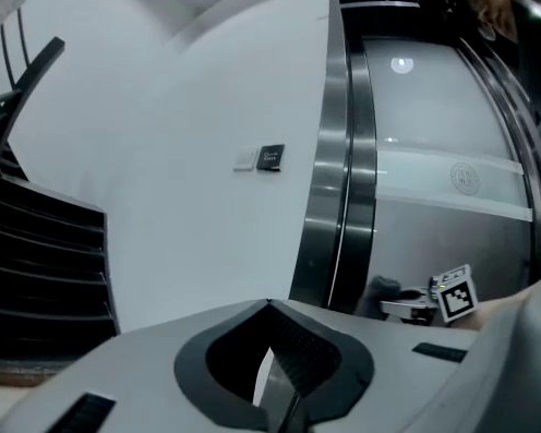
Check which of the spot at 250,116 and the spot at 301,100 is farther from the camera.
spot at 250,116
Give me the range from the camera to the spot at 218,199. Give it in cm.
57.0
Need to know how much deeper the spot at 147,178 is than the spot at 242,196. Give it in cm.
39.3
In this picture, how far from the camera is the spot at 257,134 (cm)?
56.1
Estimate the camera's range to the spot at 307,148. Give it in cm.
45.8
